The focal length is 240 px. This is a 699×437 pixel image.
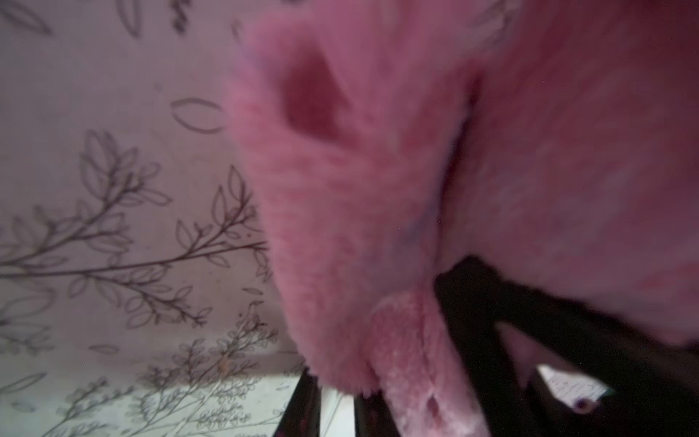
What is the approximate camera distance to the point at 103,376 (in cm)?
6.4

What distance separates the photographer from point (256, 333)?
2.95 inches

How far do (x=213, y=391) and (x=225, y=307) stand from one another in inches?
1.36

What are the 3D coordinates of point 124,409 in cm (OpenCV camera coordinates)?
(-6.3, 5.0, 7.1)

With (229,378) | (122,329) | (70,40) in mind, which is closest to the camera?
(70,40)

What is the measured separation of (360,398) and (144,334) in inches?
2.37

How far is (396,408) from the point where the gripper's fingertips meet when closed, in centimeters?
2.9

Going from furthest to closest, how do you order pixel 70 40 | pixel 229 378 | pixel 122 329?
pixel 229 378 → pixel 122 329 → pixel 70 40

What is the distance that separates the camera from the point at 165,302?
60mm

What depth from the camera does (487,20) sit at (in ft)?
0.207

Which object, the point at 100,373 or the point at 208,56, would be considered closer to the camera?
the point at 208,56

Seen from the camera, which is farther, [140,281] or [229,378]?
[229,378]

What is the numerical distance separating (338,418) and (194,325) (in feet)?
0.266

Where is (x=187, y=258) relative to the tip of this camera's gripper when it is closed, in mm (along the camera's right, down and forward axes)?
(-36, -43, -38)

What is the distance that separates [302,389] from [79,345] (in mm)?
57

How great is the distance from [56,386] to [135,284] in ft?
0.113

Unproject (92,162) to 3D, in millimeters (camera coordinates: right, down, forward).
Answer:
(-45, -11, 44)

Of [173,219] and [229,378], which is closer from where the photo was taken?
[173,219]

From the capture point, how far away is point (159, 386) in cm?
7.1

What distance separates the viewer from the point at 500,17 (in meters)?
0.063

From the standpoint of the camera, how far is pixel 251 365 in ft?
0.265

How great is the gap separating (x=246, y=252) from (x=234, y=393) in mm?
54

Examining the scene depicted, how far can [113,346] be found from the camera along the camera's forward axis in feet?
0.200

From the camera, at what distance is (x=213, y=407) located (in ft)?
0.275

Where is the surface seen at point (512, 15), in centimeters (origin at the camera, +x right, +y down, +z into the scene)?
(4.4, -5.1, 6.3)
